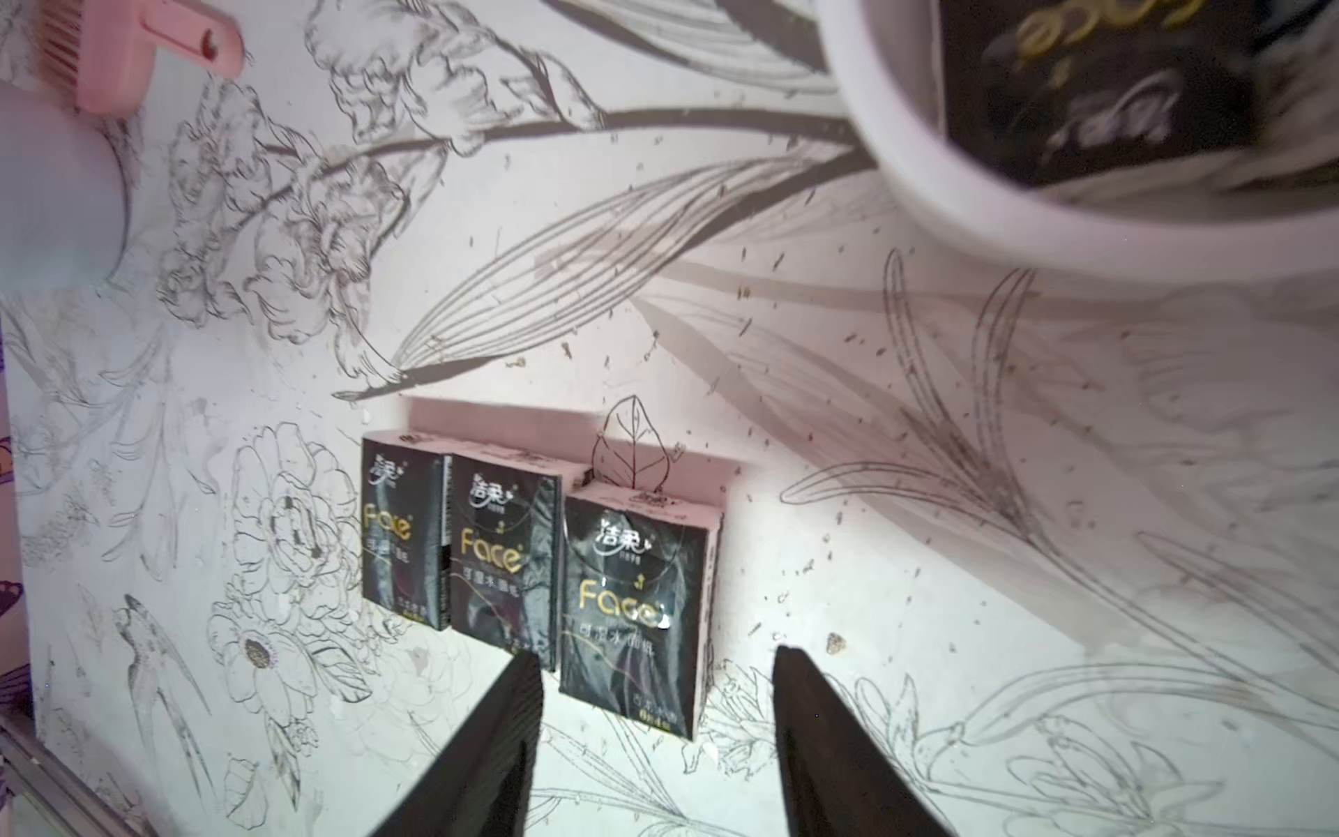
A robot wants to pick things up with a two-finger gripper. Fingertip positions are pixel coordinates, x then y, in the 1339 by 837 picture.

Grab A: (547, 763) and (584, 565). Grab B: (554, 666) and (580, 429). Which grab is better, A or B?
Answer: B

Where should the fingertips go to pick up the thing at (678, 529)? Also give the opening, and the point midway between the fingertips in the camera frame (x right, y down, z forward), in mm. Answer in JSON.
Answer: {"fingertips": [[523, 656], [538, 419]], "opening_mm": 86, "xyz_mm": [-47, 45, 174]}

